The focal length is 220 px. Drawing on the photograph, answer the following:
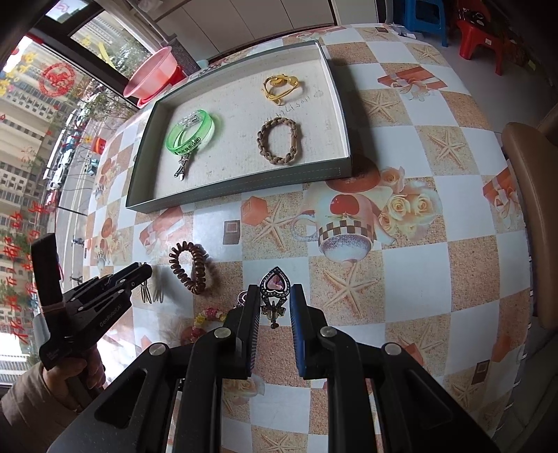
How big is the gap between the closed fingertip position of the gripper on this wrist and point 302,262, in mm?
70

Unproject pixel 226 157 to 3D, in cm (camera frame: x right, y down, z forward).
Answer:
(-5.6, -9.6, 23.9)

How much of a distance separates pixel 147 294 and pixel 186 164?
7.42 inches

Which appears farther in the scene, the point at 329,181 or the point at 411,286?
the point at 329,181

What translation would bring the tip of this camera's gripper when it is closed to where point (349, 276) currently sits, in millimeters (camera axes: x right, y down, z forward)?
(65, -3, 46)

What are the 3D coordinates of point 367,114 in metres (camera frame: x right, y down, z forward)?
(0.104, -0.137, 0.193)

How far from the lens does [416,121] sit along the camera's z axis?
0.171 m

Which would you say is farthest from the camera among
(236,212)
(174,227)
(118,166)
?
(118,166)

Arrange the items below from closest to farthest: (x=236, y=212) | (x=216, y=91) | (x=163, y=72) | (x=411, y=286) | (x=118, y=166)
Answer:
(x=411, y=286), (x=236, y=212), (x=216, y=91), (x=118, y=166), (x=163, y=72)

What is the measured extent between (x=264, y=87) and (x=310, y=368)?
0.955ft

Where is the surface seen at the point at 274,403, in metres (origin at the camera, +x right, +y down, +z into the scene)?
(0.002, 0.170, 0.173)

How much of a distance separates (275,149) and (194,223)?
12.7 centimetres

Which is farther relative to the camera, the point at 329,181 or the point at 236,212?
the point at 236,212

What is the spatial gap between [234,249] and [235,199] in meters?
0.054

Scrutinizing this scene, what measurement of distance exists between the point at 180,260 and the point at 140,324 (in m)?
0.133

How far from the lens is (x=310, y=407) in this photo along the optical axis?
0.160 metres

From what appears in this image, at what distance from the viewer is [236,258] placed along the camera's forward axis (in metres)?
0.216

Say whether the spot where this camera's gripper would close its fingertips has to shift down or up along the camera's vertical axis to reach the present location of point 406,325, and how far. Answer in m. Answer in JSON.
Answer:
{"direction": "down", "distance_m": 0.040}

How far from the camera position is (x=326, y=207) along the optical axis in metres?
0.193

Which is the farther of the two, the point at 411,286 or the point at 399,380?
the point at 411,286

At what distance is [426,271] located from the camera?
151 mm

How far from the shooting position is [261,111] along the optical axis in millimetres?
234

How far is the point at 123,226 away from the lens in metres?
0.306

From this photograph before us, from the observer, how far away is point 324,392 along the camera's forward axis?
16.1 centimetres

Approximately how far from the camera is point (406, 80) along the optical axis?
17.9 cm

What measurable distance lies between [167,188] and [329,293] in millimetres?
248

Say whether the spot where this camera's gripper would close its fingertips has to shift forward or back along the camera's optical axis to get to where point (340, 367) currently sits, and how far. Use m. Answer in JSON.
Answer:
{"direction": "back", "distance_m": 0.073}
